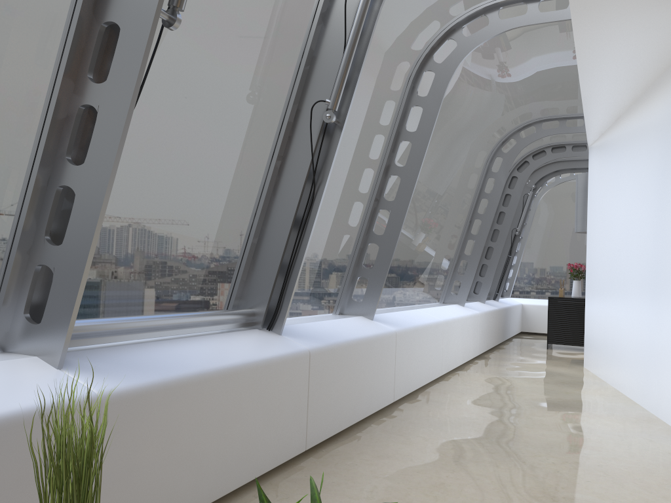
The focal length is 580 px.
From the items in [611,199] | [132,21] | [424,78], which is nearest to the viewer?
[132,21]

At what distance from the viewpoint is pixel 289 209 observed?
3352 mm

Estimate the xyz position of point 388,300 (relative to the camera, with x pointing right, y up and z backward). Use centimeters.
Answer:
(55, -51, -603)

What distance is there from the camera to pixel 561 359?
8292 mm

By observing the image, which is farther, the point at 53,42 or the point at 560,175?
the point at 560,175

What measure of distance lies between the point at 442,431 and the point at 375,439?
22.1 inches

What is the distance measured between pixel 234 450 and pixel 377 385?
1.87 meters

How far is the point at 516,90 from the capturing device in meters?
6.47

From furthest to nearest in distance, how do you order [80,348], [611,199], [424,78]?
[611,199] → [424,78] → [80,348]

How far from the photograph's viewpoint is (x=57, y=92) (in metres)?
2.02

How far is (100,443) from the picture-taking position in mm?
859

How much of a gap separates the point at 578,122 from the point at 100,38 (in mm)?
7120

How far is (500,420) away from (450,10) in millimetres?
3177

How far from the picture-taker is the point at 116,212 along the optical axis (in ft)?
8.11

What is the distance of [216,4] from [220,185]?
34.5 inches

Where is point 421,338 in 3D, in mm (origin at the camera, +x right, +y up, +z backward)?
(802, -815, -5412)

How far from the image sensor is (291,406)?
316 cm

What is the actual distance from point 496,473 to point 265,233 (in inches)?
74.2

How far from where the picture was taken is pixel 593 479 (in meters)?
3.20

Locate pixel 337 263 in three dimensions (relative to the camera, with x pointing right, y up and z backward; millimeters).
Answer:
(13, -96, -4620)

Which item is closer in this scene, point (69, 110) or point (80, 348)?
point (69, 110)

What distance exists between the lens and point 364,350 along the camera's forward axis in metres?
4.12

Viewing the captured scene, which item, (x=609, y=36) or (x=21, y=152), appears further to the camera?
(x=609, y=36)
